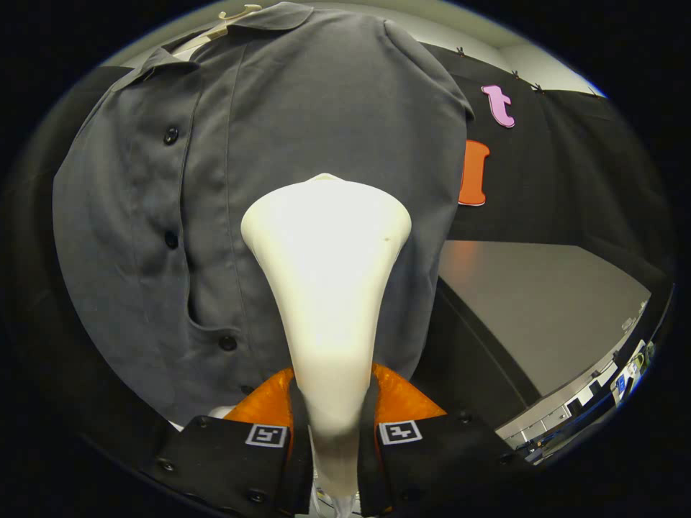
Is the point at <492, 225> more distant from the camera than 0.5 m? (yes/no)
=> yes
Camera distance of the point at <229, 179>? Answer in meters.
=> Looks like 0.151 m.
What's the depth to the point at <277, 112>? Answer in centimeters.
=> The point at <277, 112> sits about 13.9 cm away.
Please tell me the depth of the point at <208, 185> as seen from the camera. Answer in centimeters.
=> 14.9 cm.
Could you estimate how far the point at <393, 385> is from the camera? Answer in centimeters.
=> It's about 10.2 cm away.
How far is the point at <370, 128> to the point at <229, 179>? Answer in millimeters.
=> ~116 mm
